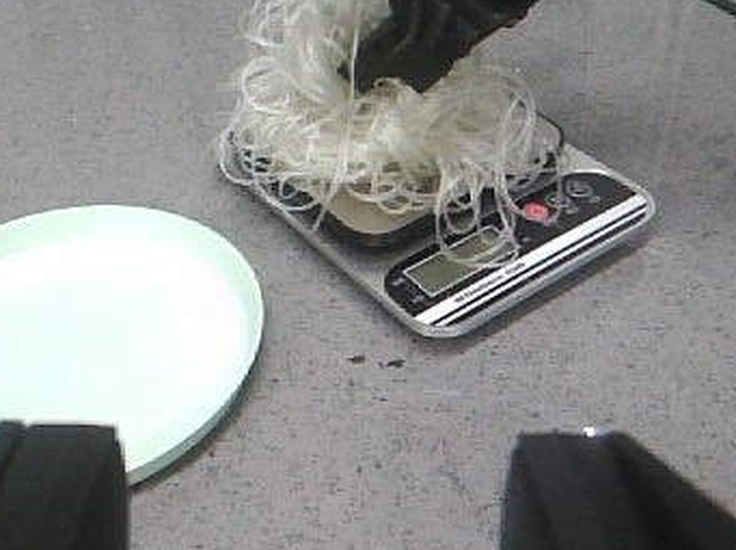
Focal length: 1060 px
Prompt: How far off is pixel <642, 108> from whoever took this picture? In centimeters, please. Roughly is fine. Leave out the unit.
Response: 62

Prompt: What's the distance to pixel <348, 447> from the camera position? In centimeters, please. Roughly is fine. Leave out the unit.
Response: 44

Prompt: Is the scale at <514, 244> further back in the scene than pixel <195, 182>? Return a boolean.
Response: False

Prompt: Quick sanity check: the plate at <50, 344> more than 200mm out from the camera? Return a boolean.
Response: True

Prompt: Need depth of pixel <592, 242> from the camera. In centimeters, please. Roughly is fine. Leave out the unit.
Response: 50

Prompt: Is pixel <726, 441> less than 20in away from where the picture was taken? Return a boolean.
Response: True

